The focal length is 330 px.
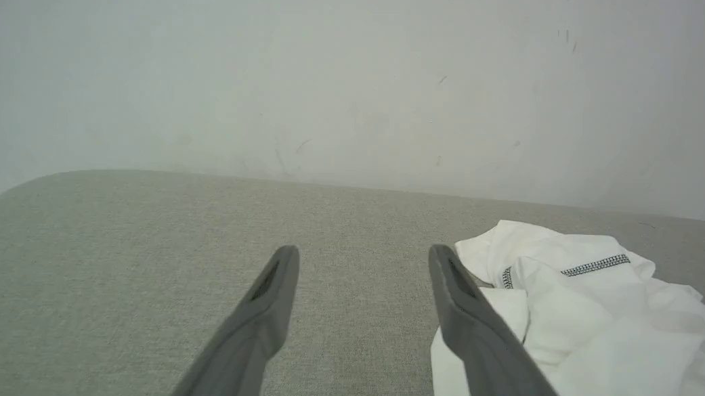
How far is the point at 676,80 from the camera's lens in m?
0.490

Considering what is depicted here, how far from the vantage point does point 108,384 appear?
0.632ft

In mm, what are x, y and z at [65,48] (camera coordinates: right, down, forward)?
(-389, -203, 463)

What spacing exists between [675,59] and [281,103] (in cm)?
61.2

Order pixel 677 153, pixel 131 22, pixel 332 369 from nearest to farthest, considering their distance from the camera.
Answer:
pixel 332 369
pixel 131 22
pixel 677 153

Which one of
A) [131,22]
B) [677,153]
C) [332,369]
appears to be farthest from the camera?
[677,153]

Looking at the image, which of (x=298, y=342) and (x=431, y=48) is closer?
(x=298, y=342)

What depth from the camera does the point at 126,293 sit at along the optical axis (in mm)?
250

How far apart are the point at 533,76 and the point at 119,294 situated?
22.22 inches

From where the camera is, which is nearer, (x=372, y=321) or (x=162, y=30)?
(x=372, y=321)

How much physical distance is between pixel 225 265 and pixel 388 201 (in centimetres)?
20.1

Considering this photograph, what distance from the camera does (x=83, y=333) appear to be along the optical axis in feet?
0.720

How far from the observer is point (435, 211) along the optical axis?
0.392 m

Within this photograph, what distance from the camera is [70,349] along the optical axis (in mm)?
209

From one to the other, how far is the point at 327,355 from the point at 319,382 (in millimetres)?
18

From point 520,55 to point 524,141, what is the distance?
146mm

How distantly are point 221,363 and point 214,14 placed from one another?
19.31 inches

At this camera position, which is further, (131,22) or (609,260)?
(131,22)

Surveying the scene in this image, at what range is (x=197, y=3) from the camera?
0.436 meters

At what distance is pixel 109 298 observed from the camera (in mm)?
245

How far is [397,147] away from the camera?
55.3cm

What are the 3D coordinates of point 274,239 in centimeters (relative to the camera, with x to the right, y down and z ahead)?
(-7.3, 3.9, 31.5)

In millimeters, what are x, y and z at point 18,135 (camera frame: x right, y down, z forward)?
(-519, -97, 530)
